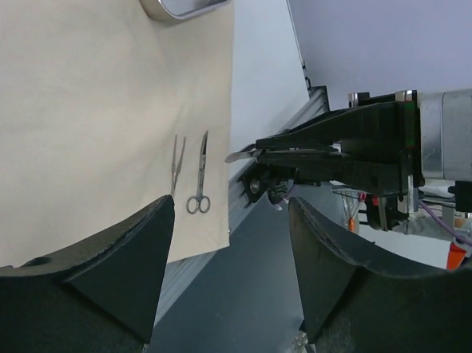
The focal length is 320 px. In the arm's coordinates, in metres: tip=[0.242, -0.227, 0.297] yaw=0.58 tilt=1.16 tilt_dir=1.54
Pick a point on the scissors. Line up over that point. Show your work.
Scissors: pixel (199, 199)
Spot straight below the gripper: (27, 174)
Gap right in the image ≈ 0.246 m
Gap up in the image ≈ -0.054 m
Image right, in the arm's axes = (cos(yaw), sin(yaw)) = (cos(0.58), sin(0.58)) = (0.836, 0.548)
Image up, in the arm's axes = (-sin(yaw), cos(yaw)) = (-0.548, 0.836)
Move = gap right × image right + gap up × image up = 0.246 × (0.836, 0.548) + (-0.054) × (-0.548, 0.836) = (0.235, 0.090) m
New position = tip + move = (0.242, -0.227) + (0.235, 0.090) = (0.477, -0.137) m
Distance to move = √(0.235² + 0.090²) = 0.252 m
Lined up before moving (within 0.02 m)? 0.252 ≥ 0.02, so no
